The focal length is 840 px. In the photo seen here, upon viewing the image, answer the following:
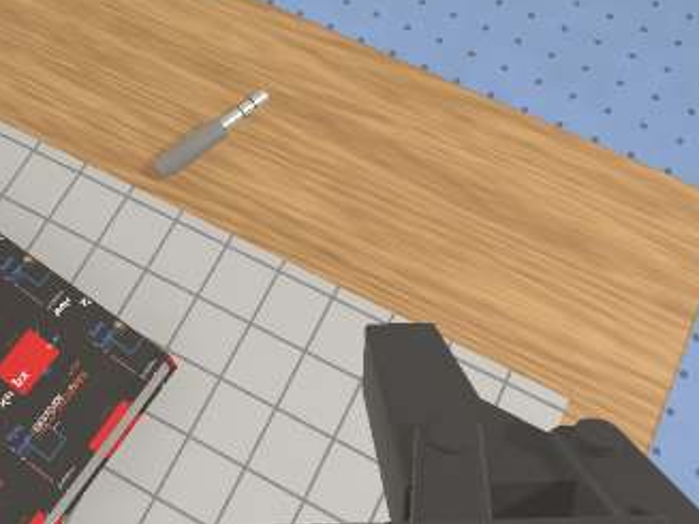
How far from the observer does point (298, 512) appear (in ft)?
1.20

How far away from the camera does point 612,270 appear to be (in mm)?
411

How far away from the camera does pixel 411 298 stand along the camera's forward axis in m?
0.40

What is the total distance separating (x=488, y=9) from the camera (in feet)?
4.63

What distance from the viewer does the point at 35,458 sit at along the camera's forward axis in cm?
34.3

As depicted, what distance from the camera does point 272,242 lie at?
0.41m

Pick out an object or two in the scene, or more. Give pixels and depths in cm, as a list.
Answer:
- plug [206, 137]: 41.2 cm
